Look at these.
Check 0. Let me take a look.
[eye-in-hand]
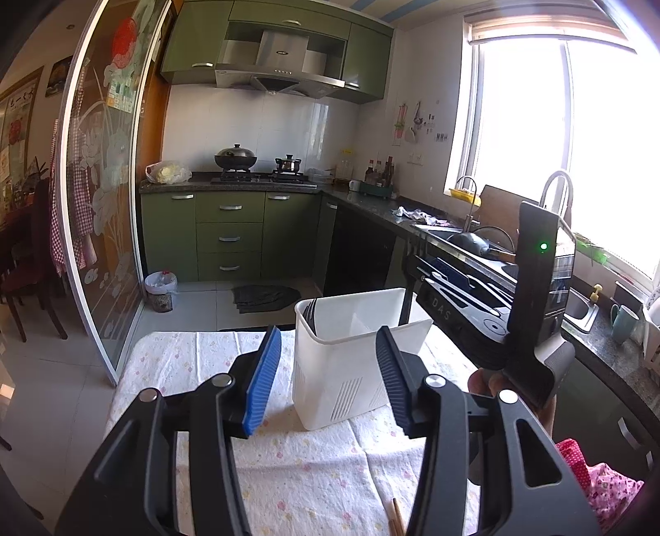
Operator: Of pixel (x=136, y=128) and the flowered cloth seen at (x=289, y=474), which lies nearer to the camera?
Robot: flowered cloth seen at (x=289, y=474)
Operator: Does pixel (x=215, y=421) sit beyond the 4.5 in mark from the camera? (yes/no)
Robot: No
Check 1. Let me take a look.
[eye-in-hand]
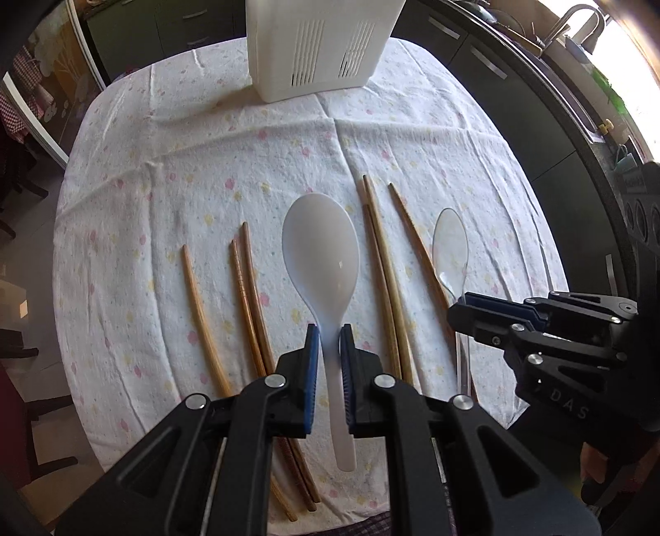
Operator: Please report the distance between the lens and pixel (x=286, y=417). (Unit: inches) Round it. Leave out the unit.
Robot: 3
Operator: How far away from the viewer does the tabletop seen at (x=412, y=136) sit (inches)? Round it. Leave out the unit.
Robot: 9
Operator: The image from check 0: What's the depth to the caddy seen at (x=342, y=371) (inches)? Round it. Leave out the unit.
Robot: 9
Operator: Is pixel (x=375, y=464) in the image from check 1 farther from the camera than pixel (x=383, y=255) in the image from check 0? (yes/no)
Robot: No
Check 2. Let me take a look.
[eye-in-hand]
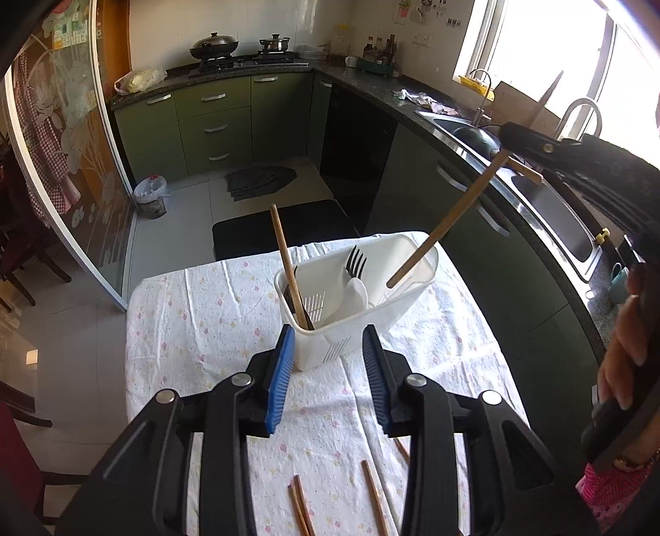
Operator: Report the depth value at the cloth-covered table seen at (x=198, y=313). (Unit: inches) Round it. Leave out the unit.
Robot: 14
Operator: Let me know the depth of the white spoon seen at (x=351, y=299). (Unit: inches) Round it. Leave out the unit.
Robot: 9
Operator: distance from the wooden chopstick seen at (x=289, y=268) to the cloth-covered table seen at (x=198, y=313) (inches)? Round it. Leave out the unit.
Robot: 9
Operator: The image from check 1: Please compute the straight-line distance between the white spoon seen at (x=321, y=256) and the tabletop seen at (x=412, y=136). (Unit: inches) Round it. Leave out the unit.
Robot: 8
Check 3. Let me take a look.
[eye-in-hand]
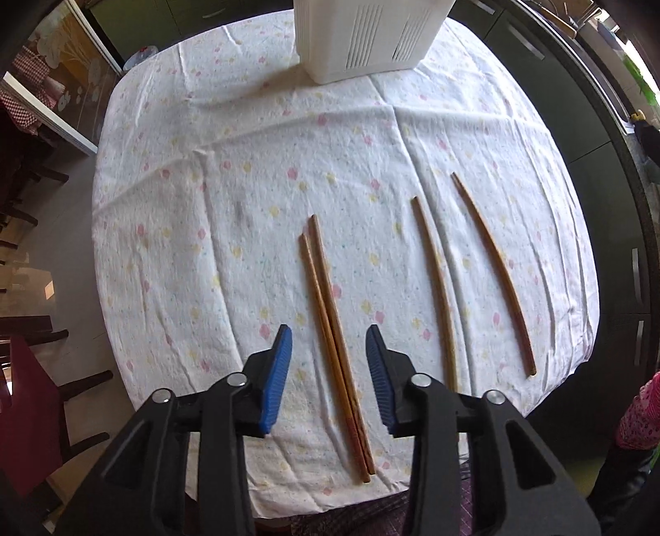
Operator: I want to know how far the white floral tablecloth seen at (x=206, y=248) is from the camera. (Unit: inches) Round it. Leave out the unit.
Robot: 7
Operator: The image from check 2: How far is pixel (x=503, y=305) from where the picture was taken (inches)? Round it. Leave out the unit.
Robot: 24
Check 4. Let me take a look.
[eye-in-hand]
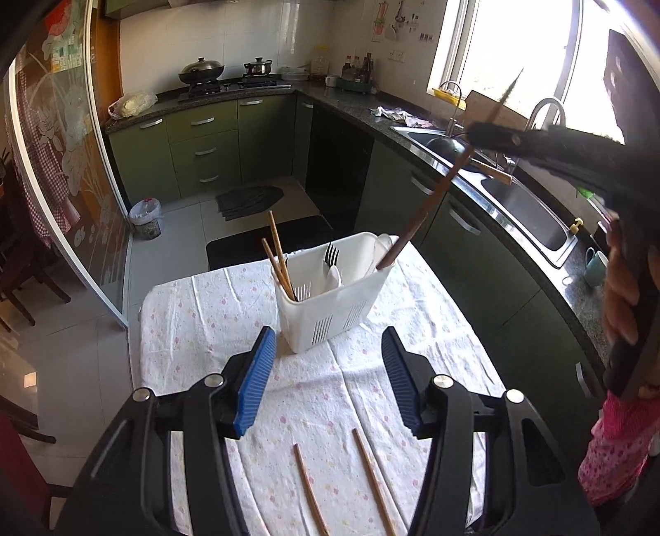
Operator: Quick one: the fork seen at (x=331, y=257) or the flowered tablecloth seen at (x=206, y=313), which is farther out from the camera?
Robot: flowered tablecloth
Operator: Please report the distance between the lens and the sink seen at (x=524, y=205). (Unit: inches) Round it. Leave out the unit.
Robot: 31
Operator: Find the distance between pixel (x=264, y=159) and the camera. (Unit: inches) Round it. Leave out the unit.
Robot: 68
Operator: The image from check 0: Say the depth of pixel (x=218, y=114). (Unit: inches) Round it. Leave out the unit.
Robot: 66
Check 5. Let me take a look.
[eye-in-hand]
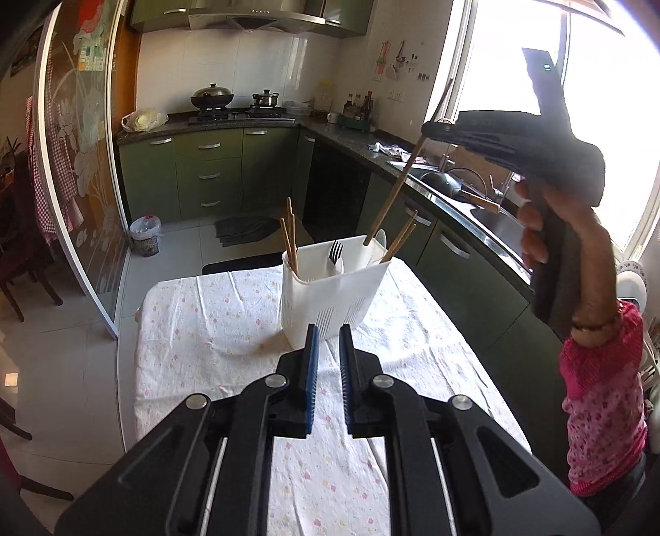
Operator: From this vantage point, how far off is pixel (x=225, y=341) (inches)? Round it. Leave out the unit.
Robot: 15
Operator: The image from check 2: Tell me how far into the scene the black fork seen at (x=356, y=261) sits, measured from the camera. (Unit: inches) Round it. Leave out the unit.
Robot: 9
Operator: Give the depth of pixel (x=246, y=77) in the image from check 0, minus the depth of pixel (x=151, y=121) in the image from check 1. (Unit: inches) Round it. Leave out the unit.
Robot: 47
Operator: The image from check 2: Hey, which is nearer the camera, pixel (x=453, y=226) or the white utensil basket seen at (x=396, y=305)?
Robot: white utensil basket seen at (x=396, y=305)
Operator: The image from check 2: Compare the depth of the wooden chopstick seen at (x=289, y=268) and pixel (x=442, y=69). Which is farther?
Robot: pixel (x=442, y=69)
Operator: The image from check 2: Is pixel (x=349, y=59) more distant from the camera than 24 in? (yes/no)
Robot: Yes
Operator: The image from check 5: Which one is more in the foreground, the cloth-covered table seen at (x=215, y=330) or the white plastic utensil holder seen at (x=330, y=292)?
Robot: white plastic utensil holder
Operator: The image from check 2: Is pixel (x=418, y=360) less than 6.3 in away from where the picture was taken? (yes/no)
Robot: No
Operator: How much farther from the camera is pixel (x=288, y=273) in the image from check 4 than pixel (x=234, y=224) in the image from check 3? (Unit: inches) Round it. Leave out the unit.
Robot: 4
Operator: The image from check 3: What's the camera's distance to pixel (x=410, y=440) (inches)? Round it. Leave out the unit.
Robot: 7
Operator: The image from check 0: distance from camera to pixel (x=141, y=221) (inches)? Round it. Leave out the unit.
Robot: 54
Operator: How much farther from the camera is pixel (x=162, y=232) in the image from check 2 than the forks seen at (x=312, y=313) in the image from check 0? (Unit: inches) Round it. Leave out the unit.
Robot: 43
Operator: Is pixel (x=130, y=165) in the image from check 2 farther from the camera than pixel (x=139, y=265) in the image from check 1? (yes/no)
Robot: Yes
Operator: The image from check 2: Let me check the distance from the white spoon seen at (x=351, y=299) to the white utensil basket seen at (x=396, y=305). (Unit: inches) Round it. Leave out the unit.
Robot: 2
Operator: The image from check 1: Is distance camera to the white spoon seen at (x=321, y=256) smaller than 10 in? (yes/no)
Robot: Yes
